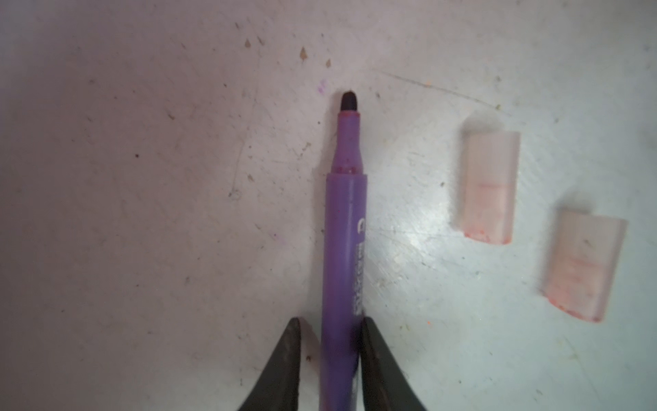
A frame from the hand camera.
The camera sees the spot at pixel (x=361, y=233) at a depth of 82 mm.
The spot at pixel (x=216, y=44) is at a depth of 83 mm.
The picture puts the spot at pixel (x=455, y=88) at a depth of 84 mm.
